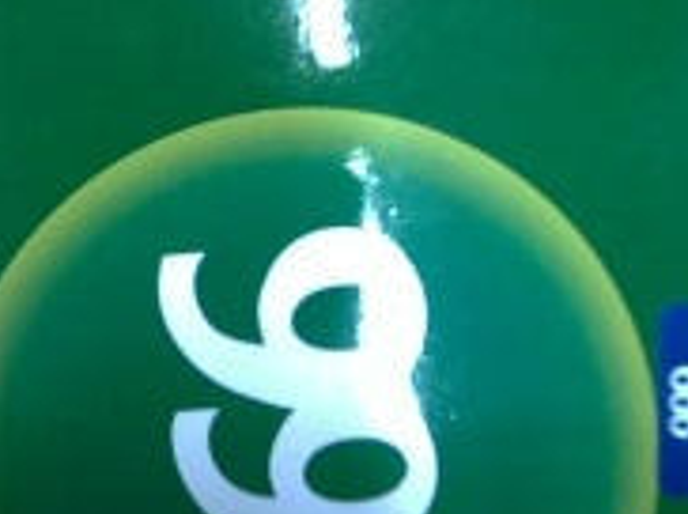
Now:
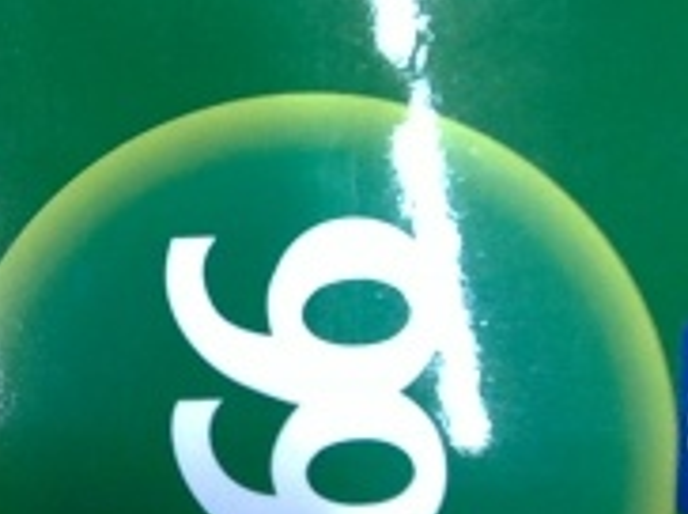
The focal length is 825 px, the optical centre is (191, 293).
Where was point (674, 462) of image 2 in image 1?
moved
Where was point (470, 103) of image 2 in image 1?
moved
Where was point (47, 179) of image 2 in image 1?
moved
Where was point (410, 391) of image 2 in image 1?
moved
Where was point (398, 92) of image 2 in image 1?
moved
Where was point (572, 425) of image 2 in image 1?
moved
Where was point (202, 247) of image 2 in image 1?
moved
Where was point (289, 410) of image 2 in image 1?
moved
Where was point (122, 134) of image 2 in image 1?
moved
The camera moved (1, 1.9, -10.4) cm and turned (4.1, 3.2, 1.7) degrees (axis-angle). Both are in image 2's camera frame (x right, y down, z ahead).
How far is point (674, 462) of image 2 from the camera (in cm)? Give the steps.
Match in image 1: it moved, so can't triangulate
Depth by eye ~ 6.4 cm
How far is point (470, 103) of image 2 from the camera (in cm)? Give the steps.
Match in image 1: it moved, so can't triangulate
Depth by eye ~ 6.2 cm
